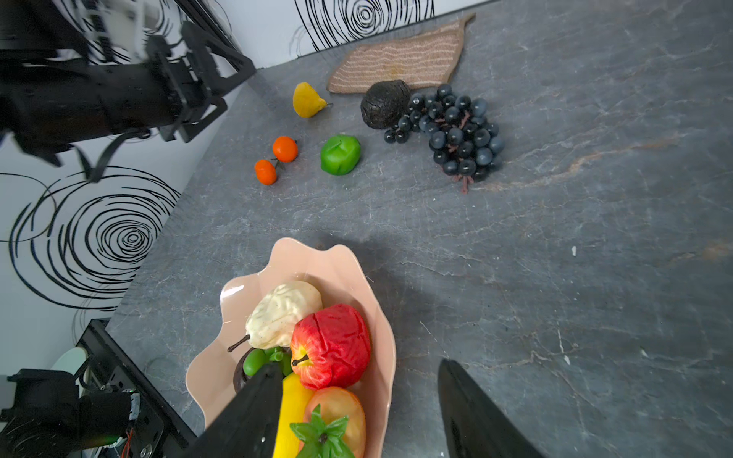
From the hand's current position, the fruit bowl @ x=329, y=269 is to the left.
The fruit bowl lies ahead of the gripper tips, along the gripper axis, by 0.186 m.
The alignment correction needed for the yellow lemon @ x=296, y=395 in the tool frame is 0.053 m left and 0.141 m down.
Only counting the approach direction, the yellow lemon @ x=296, y=395 is forward of the fingertip plane by 0.080 m.
